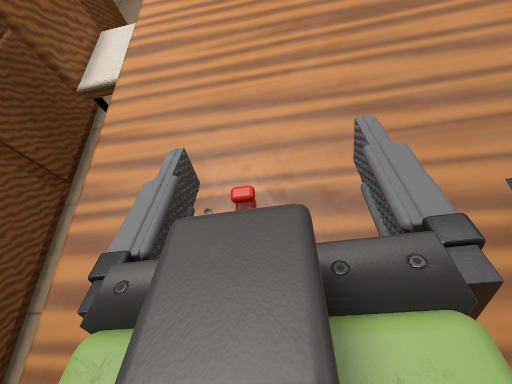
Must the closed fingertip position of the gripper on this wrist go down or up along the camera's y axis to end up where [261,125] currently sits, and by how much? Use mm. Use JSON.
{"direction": "up", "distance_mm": 82}

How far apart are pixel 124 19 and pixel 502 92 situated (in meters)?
2.734

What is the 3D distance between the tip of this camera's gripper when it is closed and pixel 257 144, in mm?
253

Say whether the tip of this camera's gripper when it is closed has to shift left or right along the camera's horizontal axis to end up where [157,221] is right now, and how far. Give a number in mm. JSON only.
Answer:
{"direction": "left", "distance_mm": 49}

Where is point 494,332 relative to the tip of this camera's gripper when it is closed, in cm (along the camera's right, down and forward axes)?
(21.0, 15.1, 8.8)

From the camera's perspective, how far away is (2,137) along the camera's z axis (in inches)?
46.58

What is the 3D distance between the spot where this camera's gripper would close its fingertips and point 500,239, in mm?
284

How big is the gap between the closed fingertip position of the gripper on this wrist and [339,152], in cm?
23.9

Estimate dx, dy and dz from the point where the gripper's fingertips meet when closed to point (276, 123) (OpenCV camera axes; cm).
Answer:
(2.4, -8.4, 25.9)

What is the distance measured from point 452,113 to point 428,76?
76 mm

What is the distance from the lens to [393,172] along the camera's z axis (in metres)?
0.103

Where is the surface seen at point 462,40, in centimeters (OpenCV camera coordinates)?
(32.1, -23.6, 41.6)

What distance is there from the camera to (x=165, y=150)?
43.8 centimetres

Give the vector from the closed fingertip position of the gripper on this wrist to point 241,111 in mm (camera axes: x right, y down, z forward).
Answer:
(-32, -111, 287)

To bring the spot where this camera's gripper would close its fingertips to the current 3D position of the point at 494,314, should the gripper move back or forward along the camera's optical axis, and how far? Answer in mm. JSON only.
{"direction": "forward", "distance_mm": 94}

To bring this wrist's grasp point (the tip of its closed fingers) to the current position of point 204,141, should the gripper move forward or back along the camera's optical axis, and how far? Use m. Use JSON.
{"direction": "forward", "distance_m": 0.273}

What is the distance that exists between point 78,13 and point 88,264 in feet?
4.229

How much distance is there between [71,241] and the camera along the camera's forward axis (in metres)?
0.392

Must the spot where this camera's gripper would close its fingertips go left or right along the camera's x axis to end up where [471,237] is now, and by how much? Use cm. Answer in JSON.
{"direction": "right", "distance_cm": 5.2}

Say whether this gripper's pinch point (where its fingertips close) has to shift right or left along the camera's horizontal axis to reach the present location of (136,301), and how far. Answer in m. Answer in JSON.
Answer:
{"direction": "left", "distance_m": 0.040}
